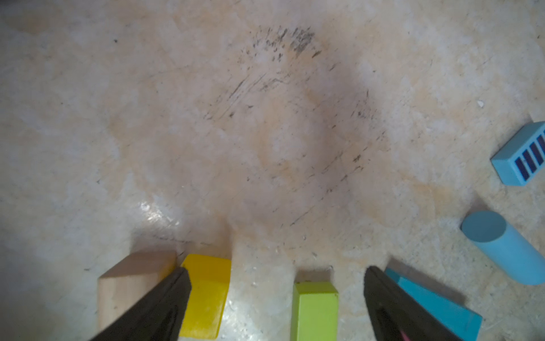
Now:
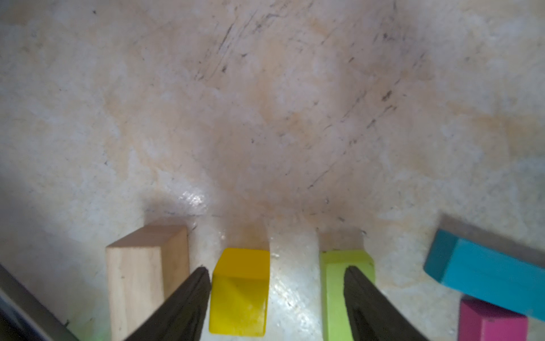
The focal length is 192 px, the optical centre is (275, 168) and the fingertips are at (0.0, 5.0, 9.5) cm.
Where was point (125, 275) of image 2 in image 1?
[119, 305]
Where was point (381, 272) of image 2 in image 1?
[342, 302]
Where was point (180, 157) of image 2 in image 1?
[178, 185]
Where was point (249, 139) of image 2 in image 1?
[245, 177]
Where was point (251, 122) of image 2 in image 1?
[249, 163]
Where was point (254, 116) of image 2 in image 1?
[252, 158]
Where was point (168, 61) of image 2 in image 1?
[181, 98]
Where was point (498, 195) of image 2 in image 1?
[427, 243]
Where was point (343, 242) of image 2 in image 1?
[314, 275]
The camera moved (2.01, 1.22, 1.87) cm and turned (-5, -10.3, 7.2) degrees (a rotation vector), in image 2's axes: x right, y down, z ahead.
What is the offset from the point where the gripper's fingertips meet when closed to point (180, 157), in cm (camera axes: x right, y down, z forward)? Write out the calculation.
Match in image 1: (178, 185)
Lens distortion: small
With the camera's turn undone = (178, 185) rotated by (5, 10.3, -7.2) degrees = (220, 177)
Shift in x = 220 - 180 = 40 px
Pixels from centre = 220 - 275 = -55 px
Depth = (focal length * move right - pixels from centre * move ahead) / shift = (192 * 2.01 - (-55) * 1.87) / 40 = (385.92 - (-102.85)) / 40 = 488.77 / 40 = 12.2 cm
Right of the camera = (x - centre x) * depth / focal length = (180 - 275) * 12.2 / 192 = -6.0 cm
Down from the camera = (y - centre y) * depth / focal length = (157 - 168) * 12.2 / 192 = -0.7 cm
From the fingertips = (right, down, depth) - fingertips = (-6.0, -0.7, 12.2) - (0.0, 5.0, 9.5) = (-6.0, -5.7, 2.7) cm
If I closed now, would that point be between the fingertips? no
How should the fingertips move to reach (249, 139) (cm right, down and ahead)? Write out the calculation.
Match in image 1: (245, 177)
Lens distortion: small
With the camera's turn undone = (245, 177) rotated by (5, 10.3, -7.2) degrees = (280, 162)
Shift in x = 280 - 249 = 31 px
Pixels from centre = 280 - 275 = 5 px
Depth = (focal length * move right - pixels from centre * move ahead) / shift = (192 * 2.01 - 5 * 1.87) / 31 = (385.92 - 9.35) / 31 = 376.57 / 31 = 12.1 cm
Right of the camera = (x - centre x) * depth / focal length = (249 - 275) * 12.1 / 192 = -1.6 cm
Down from the camera = (y - centre y) * depth / focal length = (139 - 168) * 12.1 / 192 = -1.8 cm
From the fingertips = (right, down, depth) - fingertips = (-1.6, -1.8, 12.1) - (0.0, 5.0, 9.5) = (-1.6, -6.8, 2.6) cm
If I closed now, would that point be between the fingertips? no
